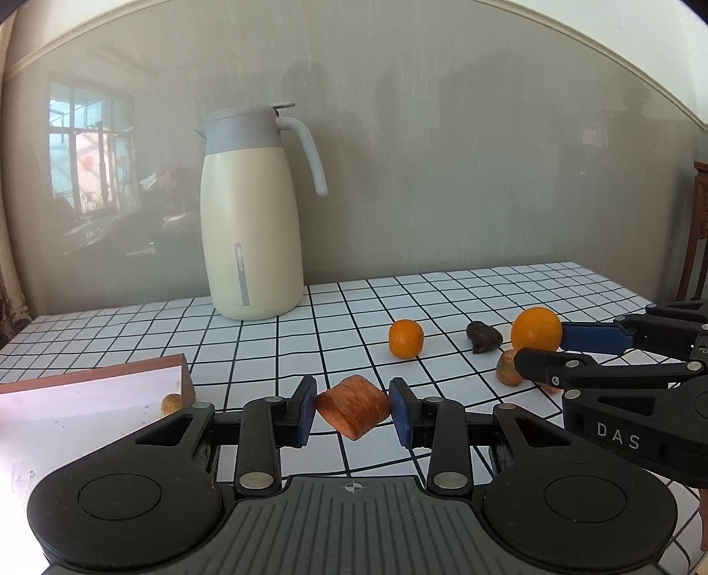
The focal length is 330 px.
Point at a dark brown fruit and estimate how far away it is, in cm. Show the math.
Pixel: (483, 337)
Opposite edges: (480, 321), (488, 352)
Size in pixels = sqrt((488 - 480)^2 + (352 - 321)^2) = 32 px
Actual size: about 3.3 cm
Depth = focal length * actual size / size in pixels = 330 * 3.3 / 32 = 34.0 cm
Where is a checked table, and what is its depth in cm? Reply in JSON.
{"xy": [283, 354], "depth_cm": 34.6}
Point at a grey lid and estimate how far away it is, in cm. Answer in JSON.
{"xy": [243, 131], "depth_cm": 33.4}
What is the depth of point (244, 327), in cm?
40.2
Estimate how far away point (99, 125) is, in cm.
37.6
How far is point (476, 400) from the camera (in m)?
0.267
